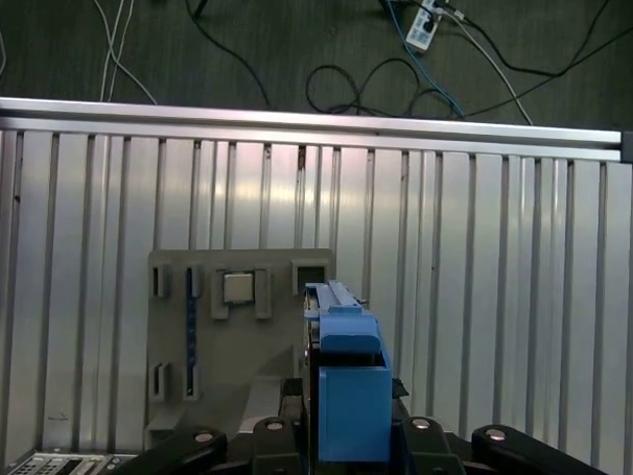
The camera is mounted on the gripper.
Distance (point (412,3), the grey holder at pixel (241,337)) (centimetres): 127.0
estimated 3D distance, point (42,34) to point (592,58) (centimetres): 180.9
spatial distance point (381,453) to point (413,58) (centimetres): 142.5
lens-to-point (590,231) distance (centimetres): 49.1
the grey holder at pixel (241,337) distance to camera (centimetres): 46.0
point (381,453) compared to point (592,58), nearer: point (381,453)
